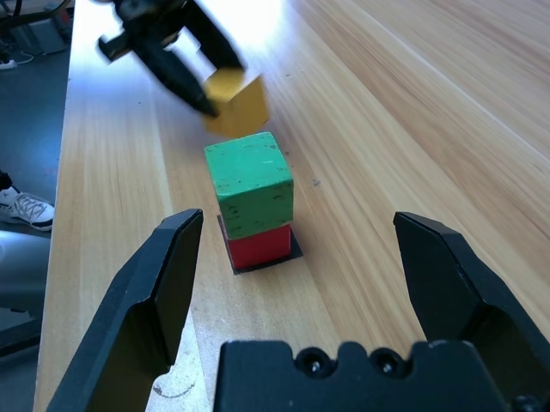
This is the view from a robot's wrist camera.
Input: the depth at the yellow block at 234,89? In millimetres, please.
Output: Roughly 249 mm.
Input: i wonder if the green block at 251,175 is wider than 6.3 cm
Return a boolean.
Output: false
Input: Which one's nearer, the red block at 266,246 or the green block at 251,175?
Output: Looks like the green block.
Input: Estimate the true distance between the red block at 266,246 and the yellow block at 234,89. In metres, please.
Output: 0.118 m or so.
